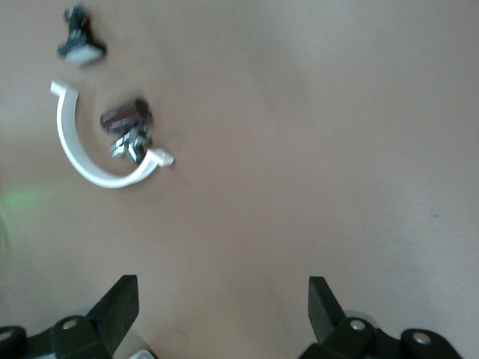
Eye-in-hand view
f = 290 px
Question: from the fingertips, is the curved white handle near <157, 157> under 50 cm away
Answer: Yes.

